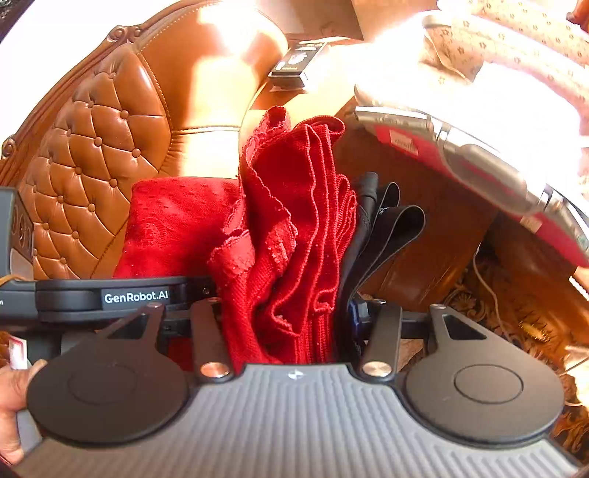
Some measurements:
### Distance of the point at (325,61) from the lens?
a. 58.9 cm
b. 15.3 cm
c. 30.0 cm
a

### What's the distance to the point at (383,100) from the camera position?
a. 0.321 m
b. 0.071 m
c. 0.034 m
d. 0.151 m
a

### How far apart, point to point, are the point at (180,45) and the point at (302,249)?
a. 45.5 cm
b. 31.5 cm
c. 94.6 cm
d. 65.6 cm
d

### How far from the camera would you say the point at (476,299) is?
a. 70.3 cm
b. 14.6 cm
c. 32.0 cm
a

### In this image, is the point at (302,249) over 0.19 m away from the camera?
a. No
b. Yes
a

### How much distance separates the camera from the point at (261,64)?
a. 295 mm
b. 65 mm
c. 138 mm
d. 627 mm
d

